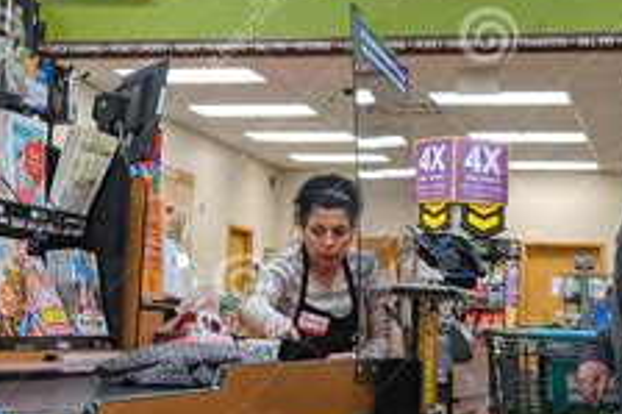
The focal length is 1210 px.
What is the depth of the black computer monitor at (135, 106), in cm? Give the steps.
Opposite edges: (148, 62), (131, 164)
Real size: about 38.1 cm
Size in the image = sqrt((148 - 131)^2 + (164 - 62)^2) = 103 px
Depth = focal length * real size / size in the image = 1210 * 38.1 / 103 = 447.6 cm
